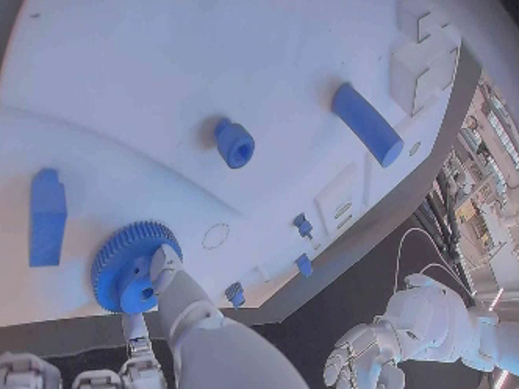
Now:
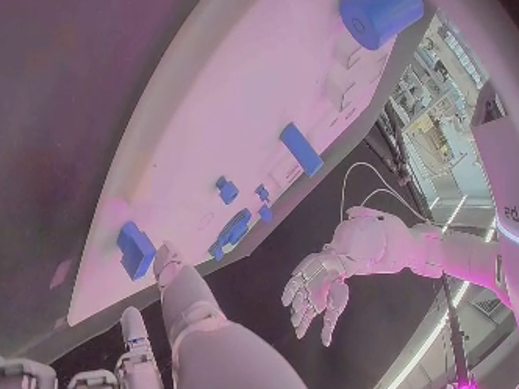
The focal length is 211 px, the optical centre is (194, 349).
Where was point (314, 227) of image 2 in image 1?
[356, 305]
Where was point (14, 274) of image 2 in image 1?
out of view
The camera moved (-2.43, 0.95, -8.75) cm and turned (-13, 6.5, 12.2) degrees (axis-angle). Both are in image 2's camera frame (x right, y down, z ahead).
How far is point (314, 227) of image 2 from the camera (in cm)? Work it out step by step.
Match in image 1: (356, 305)
Lens distortion: too large to triangulate
Depth ≈ 71.1 cm
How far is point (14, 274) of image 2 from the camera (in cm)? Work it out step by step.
Match in image 1: out of view, so can't triangulate
Depth ≈ 8.7 cm
